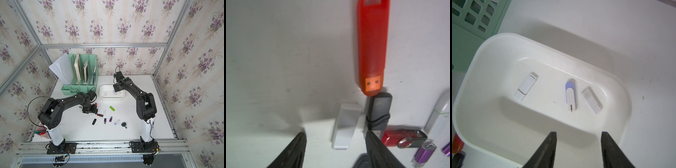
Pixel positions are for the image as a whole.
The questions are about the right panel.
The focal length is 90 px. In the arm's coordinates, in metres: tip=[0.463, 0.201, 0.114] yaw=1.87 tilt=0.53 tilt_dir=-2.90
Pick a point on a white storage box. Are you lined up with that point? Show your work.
White storage box: at (471, 81)
Spot straight below the gripper: (574, 113)
Gap right in the image ≈ -0.169 m
Gap up in the image ≈ 0.056 m
Image right, in the arm's axes = (cos(yaw), sin(yaw)) = (cos(1.87), sin(1.87)) = (-0.295, 0.956)
Image up, in the arm's axes = (-sin(yaw), cos(yaw)) = (-0.956, -0.295)
Move = gap right × image right + gap up × image up = -0.169 × (-0.295, 0.956) + 0.056 × (-0.956, -0.295) = (-0.004, -0.178) m
Goal = tip + move = (0.463, 0.201) + (-0.004, -0.178) = (0.459, 0.023) m
Distance to move = √((-0.004)² + (-0.178)²) = 0.178 m
Lined up (within 0.02 m)? 0.178 ≥ 0.02, so no
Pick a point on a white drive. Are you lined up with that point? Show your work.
White drive: at (525, 87)
Spot straight below the gripper: (574, 113)
Gap right in the image ≈ -0.103 m
Gap up in the image ≈ 0.050 m
Image right, in the arm's axes = (cos(yaw), sin(yaw)) = (cos(1.87), sin(1.87)) = (-0.295, 0.956)
Image up, in the arm's axes = (-sin(yaw), cos(yaw)) = (-0.956, -0.295)
Move = gap right × image right + gap up × image up = -0.103 × (-0.295, 0.956) + 0.050 × (-0.956, -0.295) = (-0.017, -0.113) m
Goal = tip + move = (0.463, 0.201) + (-0.017, -0.113) = (0.446, 0.088) m
Distance to move = √((-0.017)² + (-0.113)²) = 0.114 m
Lined up (within 0.02 m)? 0.114 ≥ 0.02, so no
